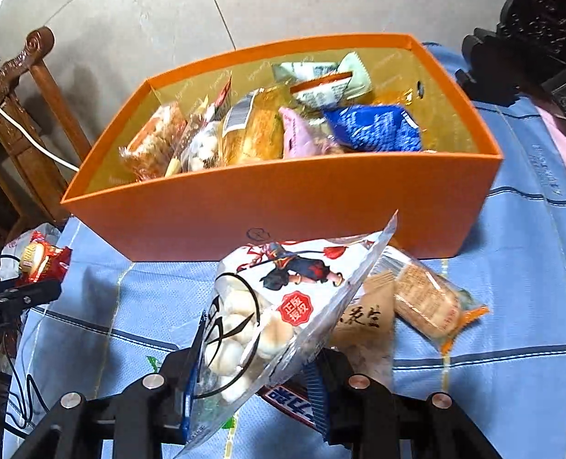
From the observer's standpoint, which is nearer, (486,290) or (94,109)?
(486,290)

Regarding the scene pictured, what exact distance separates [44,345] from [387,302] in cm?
40.6

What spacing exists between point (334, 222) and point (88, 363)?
0.946ft

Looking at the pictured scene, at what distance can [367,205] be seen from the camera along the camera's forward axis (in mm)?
165

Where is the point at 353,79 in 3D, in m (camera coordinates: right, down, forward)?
(0.079, -0.164, 0.272)

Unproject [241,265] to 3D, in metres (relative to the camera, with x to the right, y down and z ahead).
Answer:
(-0.015, 0.013, 0.099)

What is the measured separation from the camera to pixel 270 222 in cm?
19.3

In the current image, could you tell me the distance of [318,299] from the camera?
0.275 ft

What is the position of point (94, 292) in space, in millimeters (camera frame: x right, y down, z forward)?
(-225, 72, 279)

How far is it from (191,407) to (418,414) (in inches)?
2.62

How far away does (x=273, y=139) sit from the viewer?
20.3cm

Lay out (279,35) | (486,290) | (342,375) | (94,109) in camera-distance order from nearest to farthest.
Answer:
(342,375)
(486,290)
(279,35)
(94,109)

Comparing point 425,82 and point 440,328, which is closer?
point 440,328

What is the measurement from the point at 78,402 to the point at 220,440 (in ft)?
0.545

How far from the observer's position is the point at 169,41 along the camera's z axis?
0.417 m

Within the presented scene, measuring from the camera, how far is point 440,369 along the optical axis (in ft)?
0.550

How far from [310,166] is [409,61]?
22.7cm

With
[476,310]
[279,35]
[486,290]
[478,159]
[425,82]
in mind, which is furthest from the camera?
[279,35]

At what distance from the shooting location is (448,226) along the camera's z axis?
0.173 meters

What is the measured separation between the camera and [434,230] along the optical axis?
0.179 meters

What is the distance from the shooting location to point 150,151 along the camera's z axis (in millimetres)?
246

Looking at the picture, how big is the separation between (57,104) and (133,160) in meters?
0.353

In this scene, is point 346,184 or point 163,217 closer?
point 346,184
